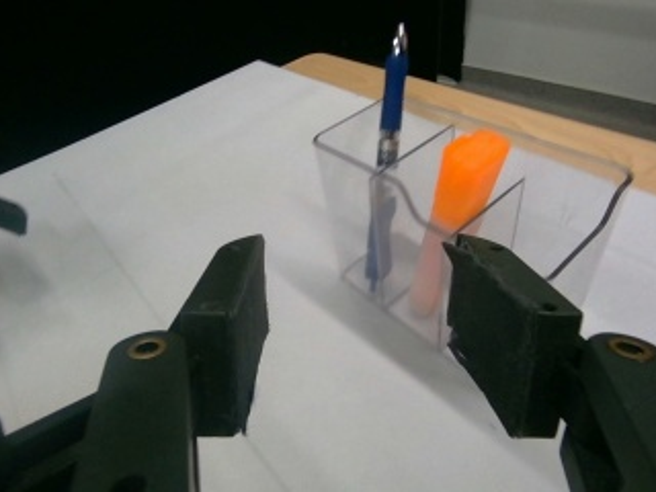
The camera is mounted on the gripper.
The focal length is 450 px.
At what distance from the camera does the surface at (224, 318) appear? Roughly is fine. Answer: ~7 centimeters
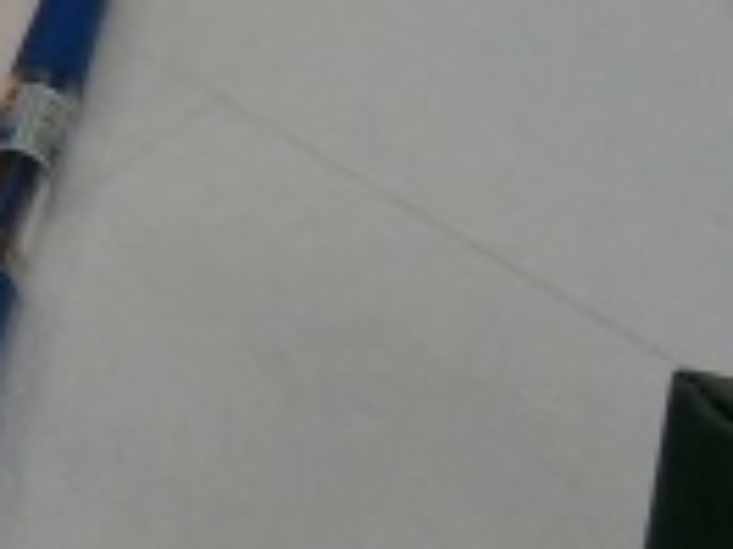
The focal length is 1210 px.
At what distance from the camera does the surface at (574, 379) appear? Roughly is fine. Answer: ~17 centimeters
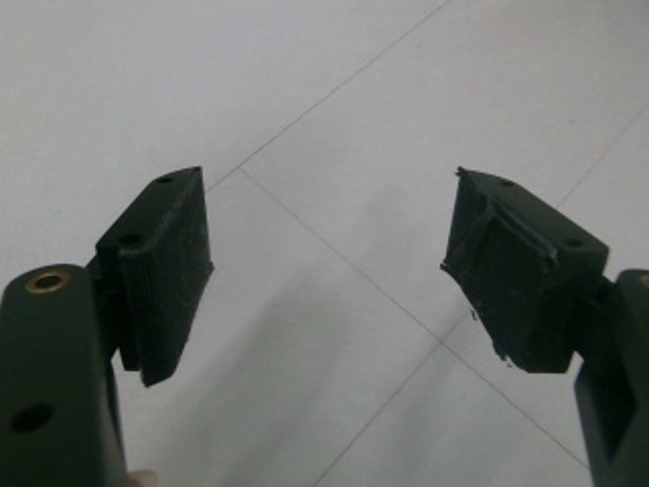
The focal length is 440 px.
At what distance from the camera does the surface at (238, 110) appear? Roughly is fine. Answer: ~18 centimeters
